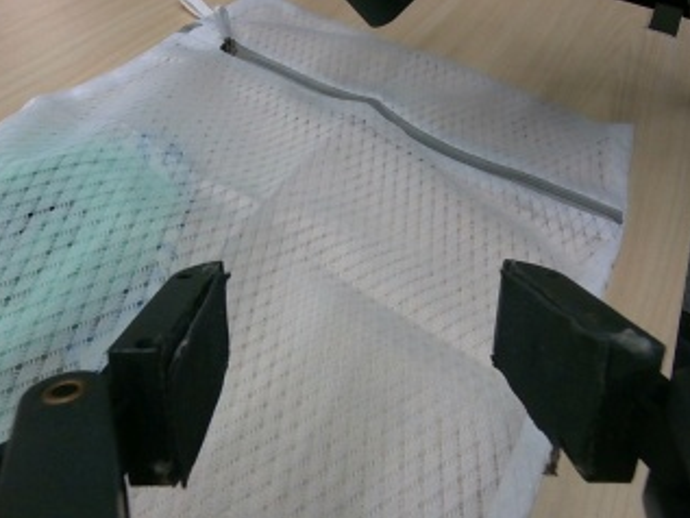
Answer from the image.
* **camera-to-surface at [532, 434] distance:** 178 millimeters
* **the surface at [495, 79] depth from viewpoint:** 324 millimeters
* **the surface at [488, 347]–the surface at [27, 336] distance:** 185 millimeters
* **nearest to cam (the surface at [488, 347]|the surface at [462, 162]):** The surface at [488, 347]
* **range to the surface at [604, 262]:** 233 millimeters
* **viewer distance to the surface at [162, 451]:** 69 millimeters
